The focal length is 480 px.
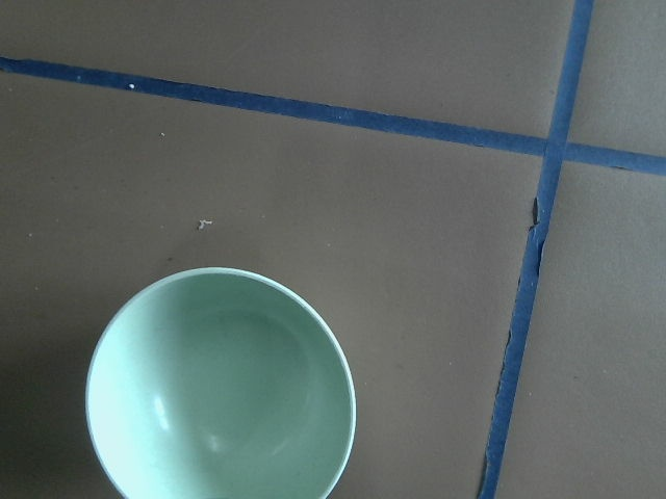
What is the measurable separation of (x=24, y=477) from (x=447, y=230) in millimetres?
306

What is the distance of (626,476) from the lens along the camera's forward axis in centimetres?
26.8

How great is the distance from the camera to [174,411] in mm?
276

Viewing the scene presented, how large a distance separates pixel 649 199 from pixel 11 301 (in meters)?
0.382

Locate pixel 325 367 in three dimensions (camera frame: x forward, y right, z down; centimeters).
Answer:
(25.7, -0.5, 6.4)

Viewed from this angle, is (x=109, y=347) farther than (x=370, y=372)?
No

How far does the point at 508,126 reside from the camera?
10.54 inches

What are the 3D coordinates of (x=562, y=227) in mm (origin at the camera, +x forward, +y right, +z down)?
(267, 127, -12)

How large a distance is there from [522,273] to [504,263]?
0.012 metres

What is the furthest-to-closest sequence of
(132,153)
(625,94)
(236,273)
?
(132,153), (625,94), (236,273)

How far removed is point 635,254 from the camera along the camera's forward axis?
26.4 centimetres

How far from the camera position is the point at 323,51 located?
0.907 ft

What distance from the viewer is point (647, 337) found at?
264 mm

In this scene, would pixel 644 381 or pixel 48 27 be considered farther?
pixel 48 27

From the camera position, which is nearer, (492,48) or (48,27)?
(492,48)

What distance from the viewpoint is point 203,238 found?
11.32 inches

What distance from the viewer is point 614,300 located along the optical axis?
265mm

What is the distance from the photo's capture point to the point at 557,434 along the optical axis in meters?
0.271

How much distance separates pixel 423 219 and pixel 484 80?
0.084 m

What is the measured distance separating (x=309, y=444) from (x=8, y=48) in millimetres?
299

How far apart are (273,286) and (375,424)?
0.359 feet

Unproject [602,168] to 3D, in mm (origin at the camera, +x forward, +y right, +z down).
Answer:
(264, 147, -43)

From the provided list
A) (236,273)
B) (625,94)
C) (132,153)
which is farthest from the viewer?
(132,153)
